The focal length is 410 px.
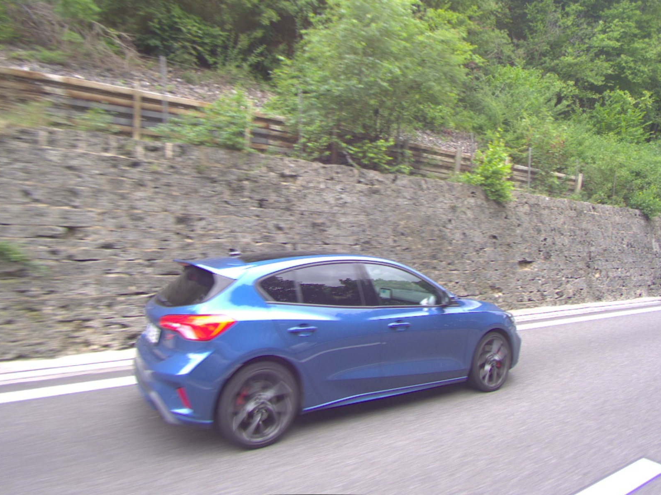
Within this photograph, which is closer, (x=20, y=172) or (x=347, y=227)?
(x=20, y=172)

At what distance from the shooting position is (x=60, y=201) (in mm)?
5518

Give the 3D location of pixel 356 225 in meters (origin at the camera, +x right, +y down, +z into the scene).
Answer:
(0.51, -0.42, 8.13)

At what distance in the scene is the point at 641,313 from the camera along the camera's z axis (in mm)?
10075

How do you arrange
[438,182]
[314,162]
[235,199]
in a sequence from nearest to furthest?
[235,199], [314,162], [438,182]

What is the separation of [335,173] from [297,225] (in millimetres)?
1435

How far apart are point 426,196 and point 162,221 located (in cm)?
587

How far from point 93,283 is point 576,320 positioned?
924 centimetres

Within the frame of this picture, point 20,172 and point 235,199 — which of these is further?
point 235,199

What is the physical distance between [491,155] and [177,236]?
8248 mm

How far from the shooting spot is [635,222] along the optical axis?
50.8 ft

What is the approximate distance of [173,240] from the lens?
6.20 meters

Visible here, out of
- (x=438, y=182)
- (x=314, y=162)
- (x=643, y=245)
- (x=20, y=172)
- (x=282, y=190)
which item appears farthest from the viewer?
(x=643, y=245)

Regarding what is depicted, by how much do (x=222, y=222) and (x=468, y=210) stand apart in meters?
6.25

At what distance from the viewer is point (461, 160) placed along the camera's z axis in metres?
11.5

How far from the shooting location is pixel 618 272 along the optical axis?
1358 centimetres

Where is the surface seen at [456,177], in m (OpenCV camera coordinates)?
(3.18, -1.70, 10.39)

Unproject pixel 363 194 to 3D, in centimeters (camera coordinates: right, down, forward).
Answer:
(68, -105, 845)

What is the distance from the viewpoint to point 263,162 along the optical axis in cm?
731

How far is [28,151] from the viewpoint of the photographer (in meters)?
5.43

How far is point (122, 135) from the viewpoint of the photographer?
624cm

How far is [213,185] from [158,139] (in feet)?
4.83

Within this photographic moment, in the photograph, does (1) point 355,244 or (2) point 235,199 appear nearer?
(2) point 235,199
